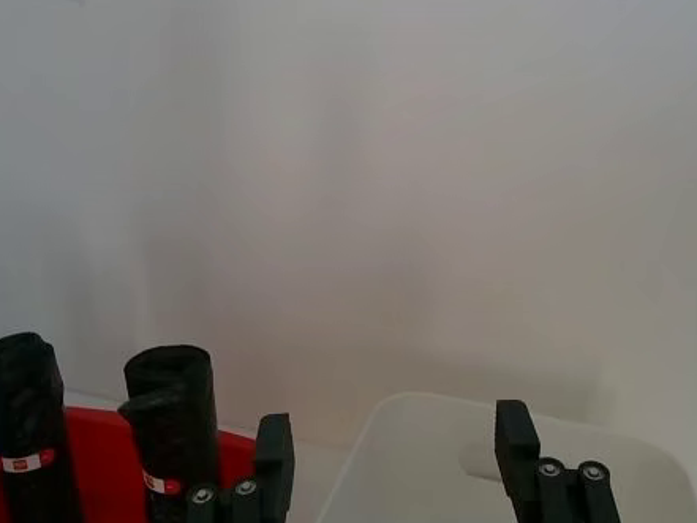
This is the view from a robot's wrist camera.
Please identify which of the surface at <152, 139> and the surface at <244, 400> is nearest the camera. Format: JSON

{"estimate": "surface at <152, 139>"}

Pick the nearer of the surface at <308, 481> and the surface at <620, 479>. Format: JSON

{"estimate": "surface at <620, 479>"}

What distance separates the surface at <397, 236> from the surface at <620, 479>? Use cm. Format: JSON

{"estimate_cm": 21.7}

